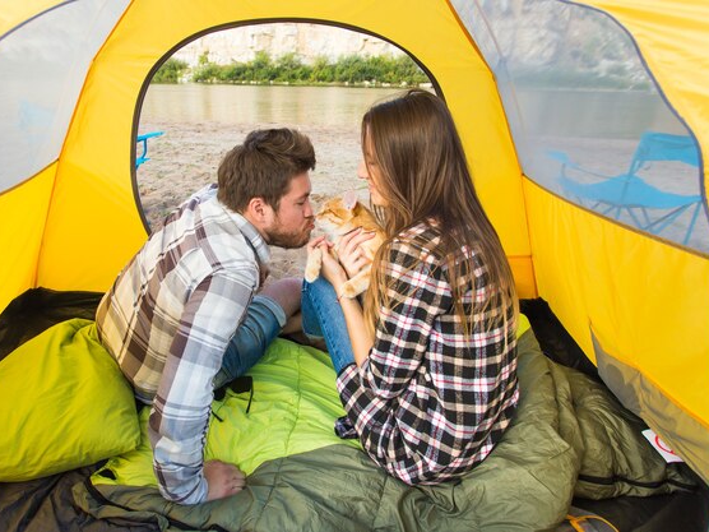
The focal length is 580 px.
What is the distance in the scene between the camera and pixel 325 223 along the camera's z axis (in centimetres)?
206

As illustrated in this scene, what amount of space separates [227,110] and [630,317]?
7.26 m

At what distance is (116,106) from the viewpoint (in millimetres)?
2476

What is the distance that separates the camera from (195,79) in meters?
7.30

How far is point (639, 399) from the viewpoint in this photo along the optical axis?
1827 millimetres

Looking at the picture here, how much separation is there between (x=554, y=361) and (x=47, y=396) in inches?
72.4

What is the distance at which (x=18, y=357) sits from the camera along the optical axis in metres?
1.82

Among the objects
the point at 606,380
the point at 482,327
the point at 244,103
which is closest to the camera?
the point at 482,327

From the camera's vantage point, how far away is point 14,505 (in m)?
1.61

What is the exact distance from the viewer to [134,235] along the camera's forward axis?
260cm

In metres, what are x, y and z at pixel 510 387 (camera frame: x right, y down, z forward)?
(0.44, 0.34, 1.61)

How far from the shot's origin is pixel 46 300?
258cm

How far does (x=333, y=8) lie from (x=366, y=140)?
1283 millimetres

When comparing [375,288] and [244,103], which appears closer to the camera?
[375,288]

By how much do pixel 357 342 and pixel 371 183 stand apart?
1.54 feet

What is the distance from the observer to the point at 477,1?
7.60ft

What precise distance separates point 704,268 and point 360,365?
36.1 inches

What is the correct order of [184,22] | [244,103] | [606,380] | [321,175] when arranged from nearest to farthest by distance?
1. [606,380]
2. [184,22]
3. [321,175]
4. [244,103]

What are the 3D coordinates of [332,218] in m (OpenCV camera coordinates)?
(-0.08, -0.16, 1.99)

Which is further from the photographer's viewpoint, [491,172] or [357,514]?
[491,172]

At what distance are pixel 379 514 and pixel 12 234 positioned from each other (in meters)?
1.67

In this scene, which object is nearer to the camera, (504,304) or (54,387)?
(504,304)

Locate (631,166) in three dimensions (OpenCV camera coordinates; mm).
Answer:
(813, -291, 1687)
